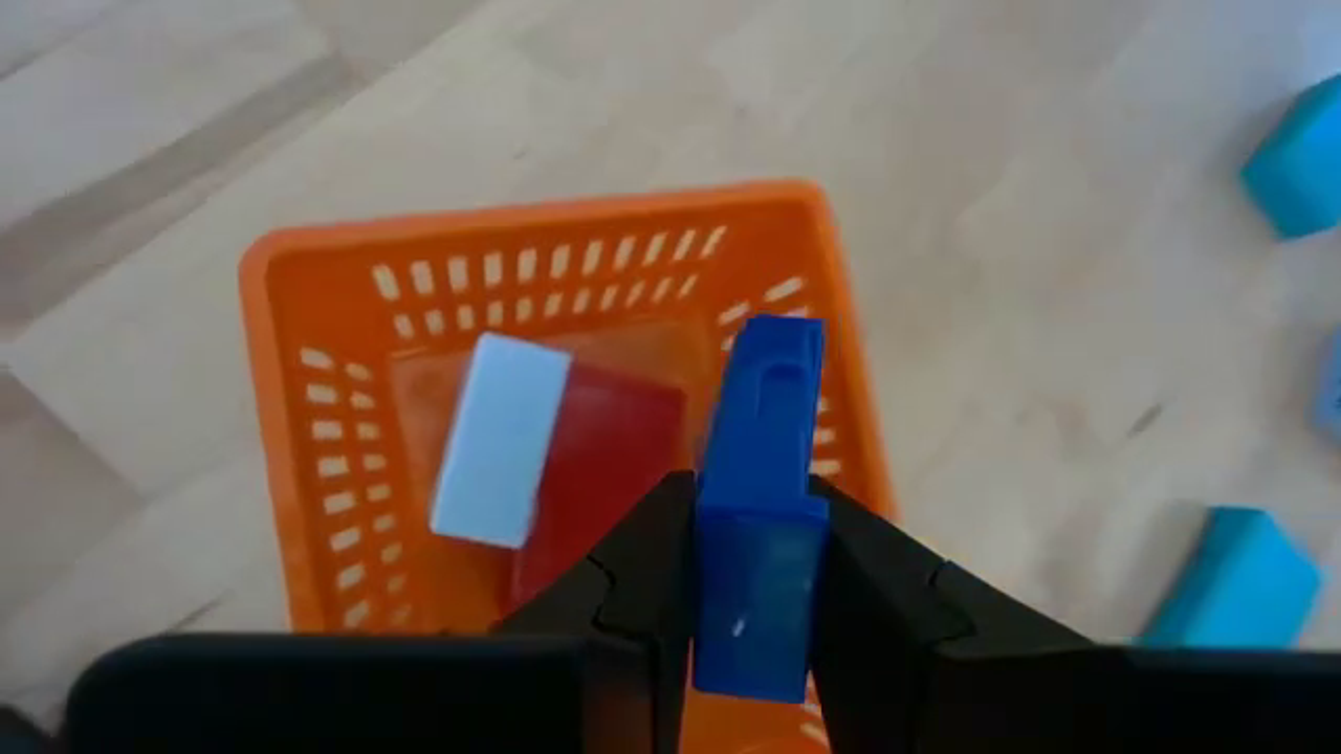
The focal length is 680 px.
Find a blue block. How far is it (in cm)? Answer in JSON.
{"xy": [755, 503], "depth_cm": 8.2}
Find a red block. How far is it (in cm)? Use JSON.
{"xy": [610, 449], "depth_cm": 15.8}
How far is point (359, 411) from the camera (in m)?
0.15
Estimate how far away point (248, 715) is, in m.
0.04
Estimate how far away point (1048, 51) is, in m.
0.24
